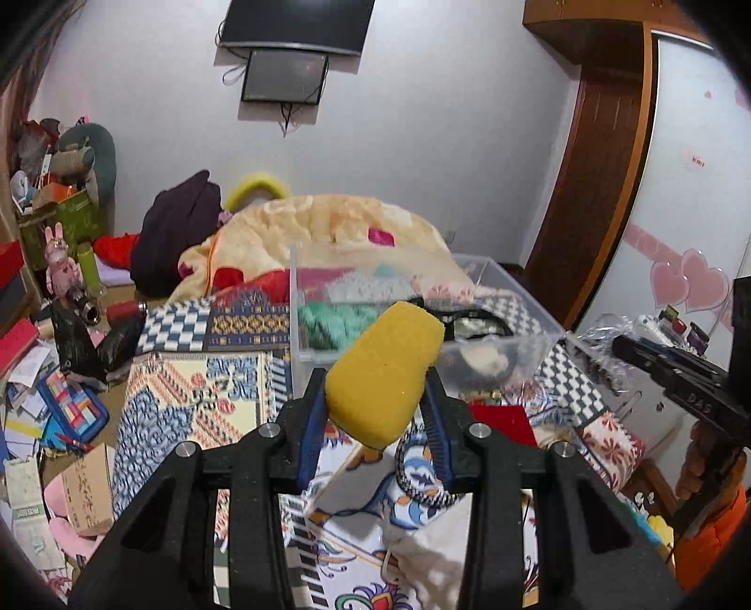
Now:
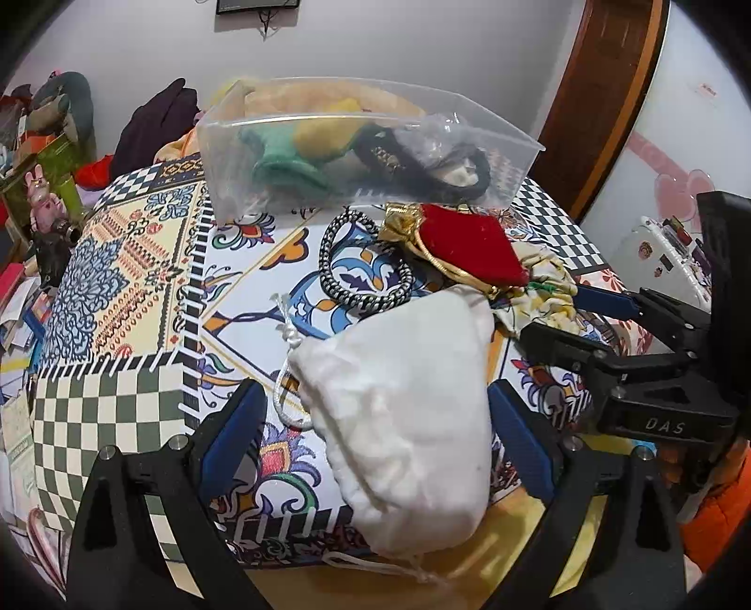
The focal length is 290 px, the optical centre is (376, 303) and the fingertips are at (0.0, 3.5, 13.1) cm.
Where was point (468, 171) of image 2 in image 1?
[499, 353]
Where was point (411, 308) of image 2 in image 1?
[467, 504]
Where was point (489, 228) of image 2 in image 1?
[517, 418]
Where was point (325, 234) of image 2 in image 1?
[399, 445]
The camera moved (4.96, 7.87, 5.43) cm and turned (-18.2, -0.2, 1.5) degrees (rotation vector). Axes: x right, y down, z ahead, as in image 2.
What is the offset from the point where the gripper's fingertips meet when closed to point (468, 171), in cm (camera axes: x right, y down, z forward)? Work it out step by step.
Same point in image 1: (499, 353)
Lens distortion: too large to triangulate
Estimated depth ≈ 20.0 cm
Right of the camera ≈ 7.1 cm
Down from the camera ≈ -10.3 cm
From the fingertips = (right, down, depth) - fingertips = (7.1, -10.3, 20.0) - (0.0, 3.5, 13.1) = (7.1, -13.8, 6.9) cm
If I closed now, would that point be between the fingertips? no
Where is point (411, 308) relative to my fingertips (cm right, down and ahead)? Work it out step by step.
Same point in image 1: (467, 504)
Lens distortion: too large to triangulate
Estimated depth ≈ 13.4 cm
Right of the camera = (x - centre x) * depth / focal length = (411 - 376) * 13.4 / 290 = 1.6 cm
Down from the camera = (y - centre y) * depth / focal length = (308 - 303) * 13.4 / 290 = 0.2 cm
From the fingertips = (right, down, depth) - fingertips = (1.6, 0.2, 13.4) - (0.0, 3.5, 13.1) = (1.6, -3.3, 0.3) cm
If I closed now, would that point be between the fingertips? no
